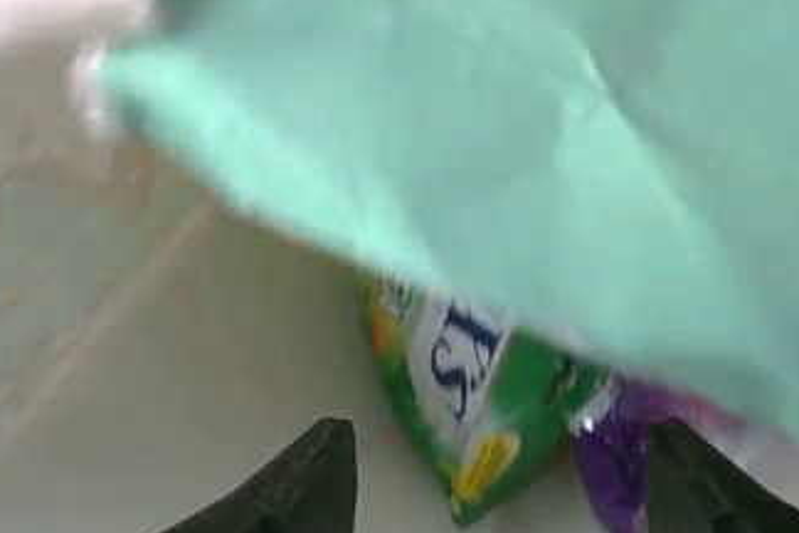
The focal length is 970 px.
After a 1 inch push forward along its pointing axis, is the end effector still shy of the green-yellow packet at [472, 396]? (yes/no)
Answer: Yes.
